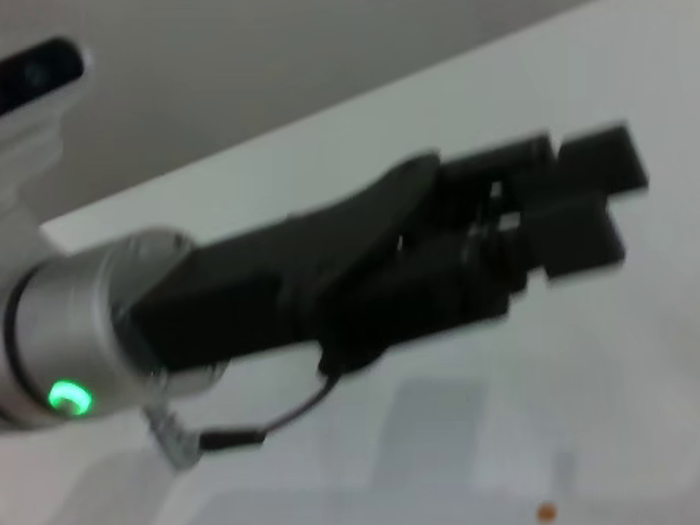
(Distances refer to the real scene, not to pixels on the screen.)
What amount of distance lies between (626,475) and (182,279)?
204 millimetres

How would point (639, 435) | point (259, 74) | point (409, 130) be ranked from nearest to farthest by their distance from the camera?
point (639, 435), point (409, 130), point (259, 74)

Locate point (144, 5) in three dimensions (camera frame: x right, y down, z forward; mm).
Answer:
(-203, -254, 944)

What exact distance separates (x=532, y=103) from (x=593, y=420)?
0.919 feet

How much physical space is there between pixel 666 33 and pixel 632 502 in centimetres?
37.8

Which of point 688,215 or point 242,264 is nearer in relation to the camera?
point 242,264

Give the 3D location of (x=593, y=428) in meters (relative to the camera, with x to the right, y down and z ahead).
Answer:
(0.106, 0.072, 0.418)

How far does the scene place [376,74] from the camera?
1032 mm

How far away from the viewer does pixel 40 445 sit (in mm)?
546

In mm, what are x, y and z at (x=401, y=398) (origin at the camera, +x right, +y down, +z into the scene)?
(25, 67, 472)

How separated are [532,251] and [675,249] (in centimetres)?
26.6

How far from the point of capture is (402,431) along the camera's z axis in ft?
1.49

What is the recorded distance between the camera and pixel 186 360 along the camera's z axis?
30.8cm

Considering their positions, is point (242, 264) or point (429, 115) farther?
point (429, 115)

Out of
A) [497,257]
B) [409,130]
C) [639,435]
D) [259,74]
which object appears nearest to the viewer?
[497,257]

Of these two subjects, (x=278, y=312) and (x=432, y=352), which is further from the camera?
(x=432, y=352)

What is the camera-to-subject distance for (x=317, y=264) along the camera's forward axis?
0.897ft

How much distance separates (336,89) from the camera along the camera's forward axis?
1037 mm

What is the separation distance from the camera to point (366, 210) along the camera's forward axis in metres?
0.29

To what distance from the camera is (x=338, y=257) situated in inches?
10.67

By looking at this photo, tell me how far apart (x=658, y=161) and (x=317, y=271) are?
1.100ft

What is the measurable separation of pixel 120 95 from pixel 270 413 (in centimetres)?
59.7

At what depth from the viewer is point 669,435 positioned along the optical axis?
40.1cm
